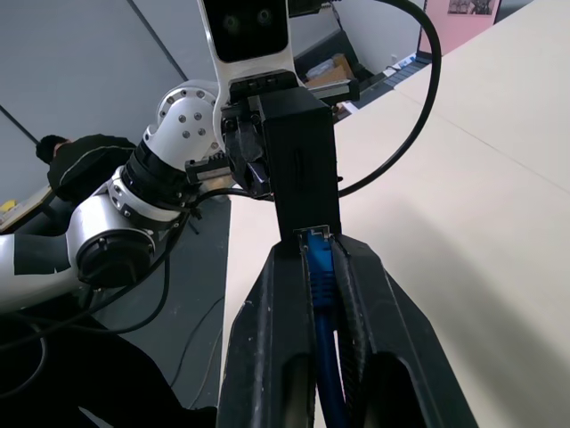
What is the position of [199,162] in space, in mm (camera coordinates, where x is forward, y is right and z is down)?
(204, -47, -30)

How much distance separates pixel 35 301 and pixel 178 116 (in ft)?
0.71

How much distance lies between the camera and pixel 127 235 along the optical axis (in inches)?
11.70

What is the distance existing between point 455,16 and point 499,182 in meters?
0.80

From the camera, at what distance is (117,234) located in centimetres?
29.2

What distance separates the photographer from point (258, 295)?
69mm

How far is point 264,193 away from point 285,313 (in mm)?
74

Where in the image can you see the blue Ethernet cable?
(322, 277)

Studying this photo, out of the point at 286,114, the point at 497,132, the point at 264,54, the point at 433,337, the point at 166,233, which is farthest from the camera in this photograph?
the point at 497,132

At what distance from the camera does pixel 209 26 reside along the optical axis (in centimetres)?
16.5

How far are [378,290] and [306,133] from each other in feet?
0.17

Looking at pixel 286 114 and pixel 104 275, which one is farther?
pixel 104 275

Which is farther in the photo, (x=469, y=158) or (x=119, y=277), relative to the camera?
(x=469, y=158)

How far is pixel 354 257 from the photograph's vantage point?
0.08 metres

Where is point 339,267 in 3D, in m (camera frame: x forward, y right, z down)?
(0.078, 0.013, 0.012)

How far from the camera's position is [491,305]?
28.3cm

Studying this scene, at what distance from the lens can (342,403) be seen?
0.07 meters

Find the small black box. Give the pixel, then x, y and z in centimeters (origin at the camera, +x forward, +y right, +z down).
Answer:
(303, 160), at (10.7, 0.7, -1.6)

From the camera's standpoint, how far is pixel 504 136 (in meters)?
0.41
